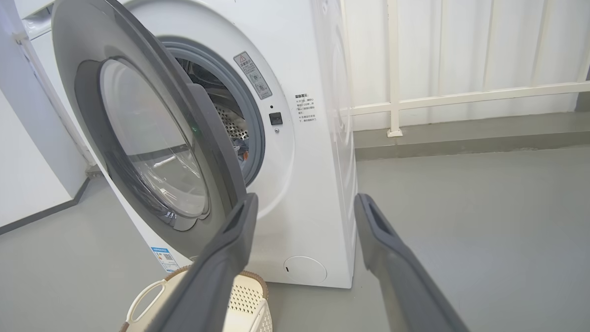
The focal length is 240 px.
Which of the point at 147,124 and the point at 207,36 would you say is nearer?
the point at 207,36

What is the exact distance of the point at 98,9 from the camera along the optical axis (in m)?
0.25

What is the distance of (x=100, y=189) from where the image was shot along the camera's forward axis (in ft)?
5.03

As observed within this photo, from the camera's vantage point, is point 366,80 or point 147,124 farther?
point 366,80

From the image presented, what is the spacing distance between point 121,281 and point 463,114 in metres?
1.48

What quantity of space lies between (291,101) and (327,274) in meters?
0.39

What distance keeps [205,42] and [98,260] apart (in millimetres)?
931

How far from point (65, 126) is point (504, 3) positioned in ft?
7.44

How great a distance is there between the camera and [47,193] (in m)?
1.28

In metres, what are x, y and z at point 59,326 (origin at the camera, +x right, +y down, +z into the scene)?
(-0.645, 0.441, 0.633)

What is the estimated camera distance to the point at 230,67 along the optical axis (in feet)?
1.28

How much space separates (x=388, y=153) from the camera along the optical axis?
106.2 centimetres

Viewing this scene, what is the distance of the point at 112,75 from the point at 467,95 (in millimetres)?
1184

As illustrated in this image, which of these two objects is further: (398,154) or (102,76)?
(398,154)

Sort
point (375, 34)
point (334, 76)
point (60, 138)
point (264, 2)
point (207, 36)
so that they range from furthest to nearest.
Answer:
1. point (60, 138)
2. point (375, 34)
3. point (334, 76)
4. point (207, 36)
5. point (264, 2)

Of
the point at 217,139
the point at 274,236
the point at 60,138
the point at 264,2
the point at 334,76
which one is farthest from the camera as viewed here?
the point at 60,138

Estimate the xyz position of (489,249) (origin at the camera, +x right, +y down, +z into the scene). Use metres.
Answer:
(0.485, 0.208, 0.581)

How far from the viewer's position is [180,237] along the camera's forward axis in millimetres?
478

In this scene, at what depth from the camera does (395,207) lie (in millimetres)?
801

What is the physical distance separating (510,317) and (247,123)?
0.62m

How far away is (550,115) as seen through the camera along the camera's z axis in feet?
3.20

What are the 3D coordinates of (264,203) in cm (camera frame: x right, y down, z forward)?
(-6.3, 7.7, 50.6)

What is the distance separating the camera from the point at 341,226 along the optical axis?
1.517 feet
